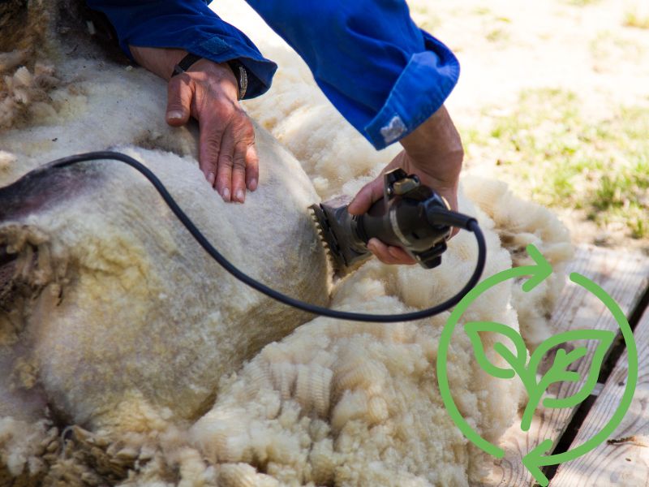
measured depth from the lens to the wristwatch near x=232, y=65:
125.6 centimeters
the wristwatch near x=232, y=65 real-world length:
7.5 centimeters
